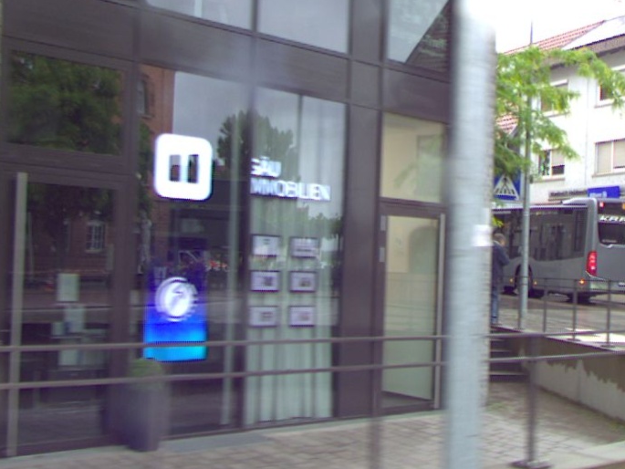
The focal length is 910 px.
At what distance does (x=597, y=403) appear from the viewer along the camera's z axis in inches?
464

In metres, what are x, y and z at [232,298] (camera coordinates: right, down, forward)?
(-0.85, 0.66, 9.77)

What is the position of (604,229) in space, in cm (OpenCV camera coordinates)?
(841, -15, 2567)

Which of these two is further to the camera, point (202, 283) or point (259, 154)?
point (202, 283)

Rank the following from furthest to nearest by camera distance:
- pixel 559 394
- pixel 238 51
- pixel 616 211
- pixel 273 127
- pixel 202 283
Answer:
pixel 616 211 → pixel 559 394 → pixel 202 283 → pixel 273 127 → pixel 238 51

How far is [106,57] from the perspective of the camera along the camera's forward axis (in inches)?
333

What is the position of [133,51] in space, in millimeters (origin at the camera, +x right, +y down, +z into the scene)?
(-1668, -1658, 8616)

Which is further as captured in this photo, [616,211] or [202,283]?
[616,211]

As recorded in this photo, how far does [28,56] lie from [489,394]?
6.78 metres

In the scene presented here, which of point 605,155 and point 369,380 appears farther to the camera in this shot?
point 605,155

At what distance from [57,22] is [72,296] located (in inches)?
174

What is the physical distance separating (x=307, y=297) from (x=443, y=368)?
215 cm

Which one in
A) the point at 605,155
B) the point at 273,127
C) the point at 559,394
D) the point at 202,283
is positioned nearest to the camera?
the point at 273,127

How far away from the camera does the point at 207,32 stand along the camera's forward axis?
917 cm

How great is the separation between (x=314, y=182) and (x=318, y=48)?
56.4 inches

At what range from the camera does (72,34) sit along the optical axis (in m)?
8.28

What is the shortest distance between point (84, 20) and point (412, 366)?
612cm

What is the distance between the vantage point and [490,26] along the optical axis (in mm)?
3847

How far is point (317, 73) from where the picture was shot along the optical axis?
33.0ft

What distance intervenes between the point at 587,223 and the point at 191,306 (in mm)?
18868

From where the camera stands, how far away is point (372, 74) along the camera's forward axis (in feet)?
34.7

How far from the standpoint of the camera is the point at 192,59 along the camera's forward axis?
9032 millimetres

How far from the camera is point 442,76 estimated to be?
11.3 m
